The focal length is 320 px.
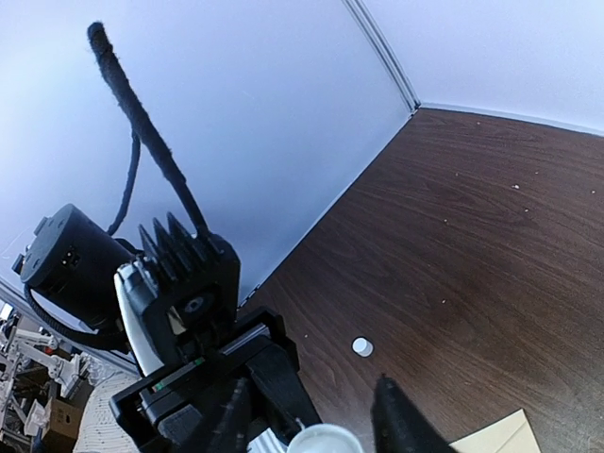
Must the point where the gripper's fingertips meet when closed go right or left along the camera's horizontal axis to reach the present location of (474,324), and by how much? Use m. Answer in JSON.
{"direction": "right", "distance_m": 0.228}

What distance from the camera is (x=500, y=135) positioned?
54.9 cm

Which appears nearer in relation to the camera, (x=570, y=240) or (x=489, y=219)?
(x=570, y=240)

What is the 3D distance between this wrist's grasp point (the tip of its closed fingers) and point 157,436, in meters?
0.087

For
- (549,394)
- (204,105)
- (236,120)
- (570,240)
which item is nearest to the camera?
(549,394)

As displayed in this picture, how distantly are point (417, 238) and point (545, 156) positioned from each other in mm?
289

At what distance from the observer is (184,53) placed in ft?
1.700

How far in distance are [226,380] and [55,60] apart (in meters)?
0.612

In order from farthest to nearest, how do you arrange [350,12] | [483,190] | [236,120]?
[350,12] > [236,120] > [483,190]

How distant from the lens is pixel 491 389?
0.314 m

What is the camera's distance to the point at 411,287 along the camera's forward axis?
483 mm

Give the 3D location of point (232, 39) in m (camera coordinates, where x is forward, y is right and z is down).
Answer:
(0.554, -0.147, -0.369)

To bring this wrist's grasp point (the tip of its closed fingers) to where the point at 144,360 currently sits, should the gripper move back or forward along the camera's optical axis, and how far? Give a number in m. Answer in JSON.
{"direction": "forward", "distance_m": 0.030}

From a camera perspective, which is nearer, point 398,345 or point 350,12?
point 398,345

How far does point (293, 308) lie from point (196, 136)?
38.4cm

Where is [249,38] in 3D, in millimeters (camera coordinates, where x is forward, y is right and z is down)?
(570, -116, -379)

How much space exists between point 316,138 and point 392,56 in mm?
305

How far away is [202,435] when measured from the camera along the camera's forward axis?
0.060 meters

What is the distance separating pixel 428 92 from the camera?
743 millimetres

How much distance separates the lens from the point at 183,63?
1.720 ft

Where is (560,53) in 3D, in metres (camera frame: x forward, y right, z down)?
(0.372, 0.434, -0.293)

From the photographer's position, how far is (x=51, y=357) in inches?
36.59

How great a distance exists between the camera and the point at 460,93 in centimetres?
65.7

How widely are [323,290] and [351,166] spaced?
0.348 metres

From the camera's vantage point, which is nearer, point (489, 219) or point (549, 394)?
point (549, 394)

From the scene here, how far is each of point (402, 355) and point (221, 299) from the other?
1.285 ft

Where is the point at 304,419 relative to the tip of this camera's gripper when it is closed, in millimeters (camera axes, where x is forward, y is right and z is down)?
(24, -3, 26)
